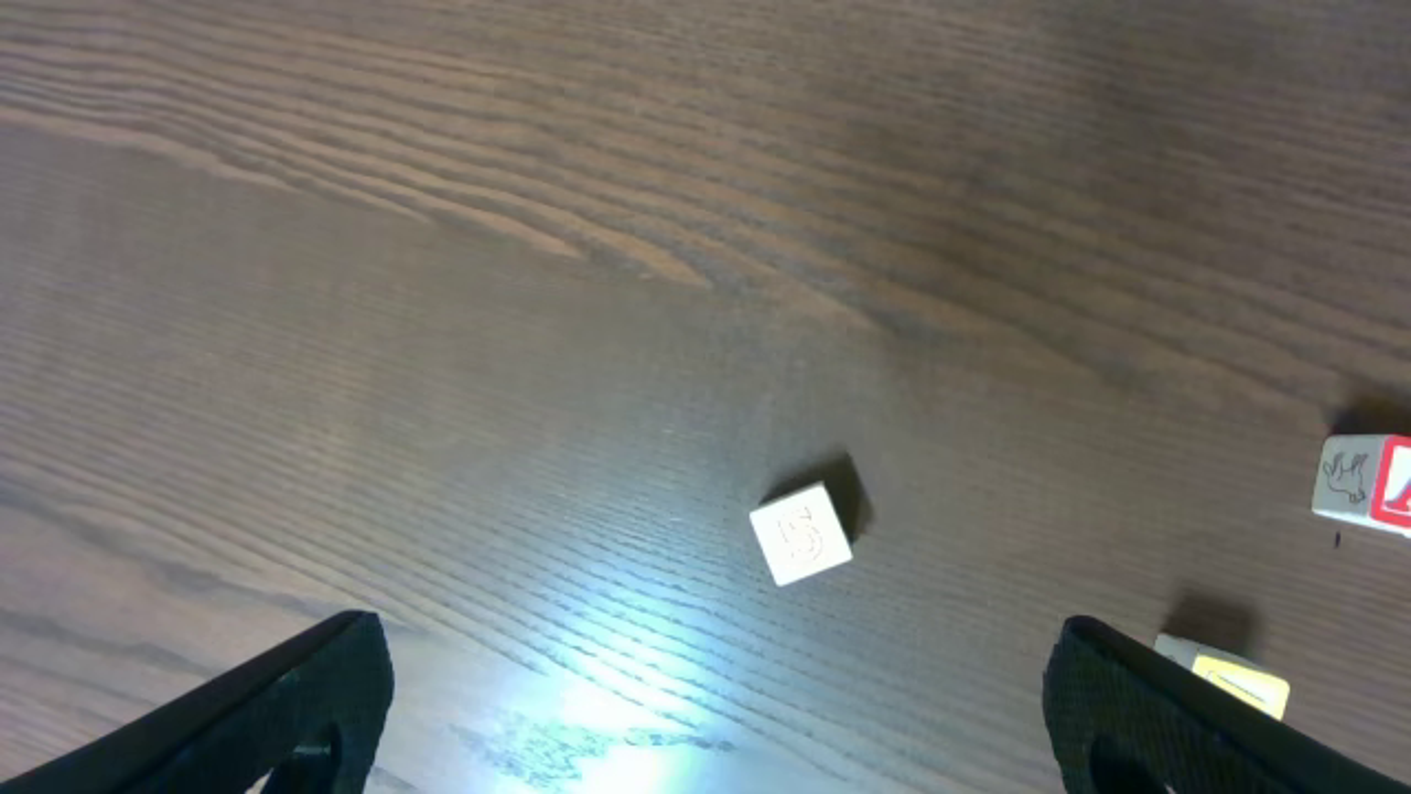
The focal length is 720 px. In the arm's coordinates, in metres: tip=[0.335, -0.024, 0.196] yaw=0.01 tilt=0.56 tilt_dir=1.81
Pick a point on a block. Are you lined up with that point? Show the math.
Block: at (801, 532)
Spot straight below the gripper: (775, 530)
Gap right in the picture ≈ 0.010 m
Gap up in the picture ≈ -0.001 m
Picture right, in the arm's axes = (cos(yaw), sin(yaw)) = (cos(0.01), sin(0.01)) = (1.000, 0.010)
Picture up, in the arm's axes = (-sin(yaw), cos(yaw)) = (-0.010, 1.000)
Move = gap right × picture right + gap up × picture up = 0.010 × (1.000, 0.010) + (-0.001) × (-0.010, 1.000) = (0.010, -0.001) m
Goal = tip + move = (0.335, -0.024) + (0.010, -0.001) = (0.345, -0.025) m
Distance to move = √(0.010² + (-0.001)²) = 0.010 m
Lined up (within 0.02 m)? 0.010 < 0.02, so yes
